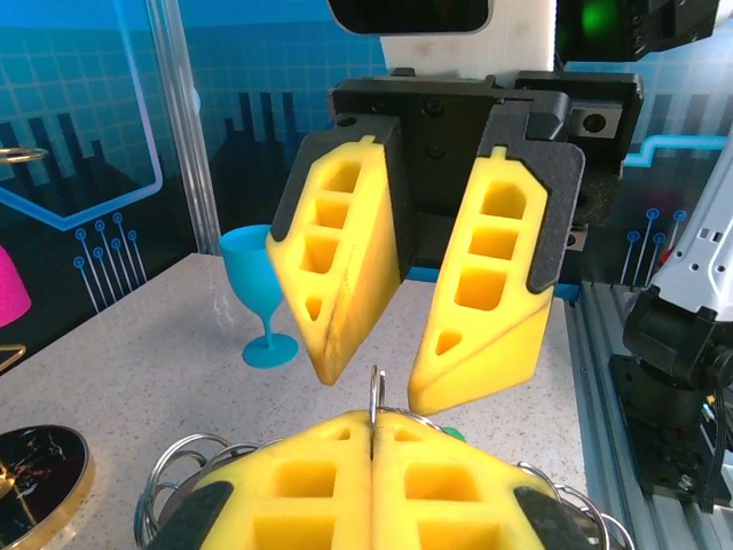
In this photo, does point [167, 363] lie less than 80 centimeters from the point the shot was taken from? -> yes
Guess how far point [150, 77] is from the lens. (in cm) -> It's about 76.4 centimeters away.
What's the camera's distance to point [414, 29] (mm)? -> I'd estimate 121 millimeters.
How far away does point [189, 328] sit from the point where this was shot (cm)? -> Around 66.3 centimeters.
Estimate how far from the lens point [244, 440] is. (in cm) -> That's 46.7 centimeters.
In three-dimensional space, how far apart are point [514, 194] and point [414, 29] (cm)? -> Looks like 5.4 centimeters.
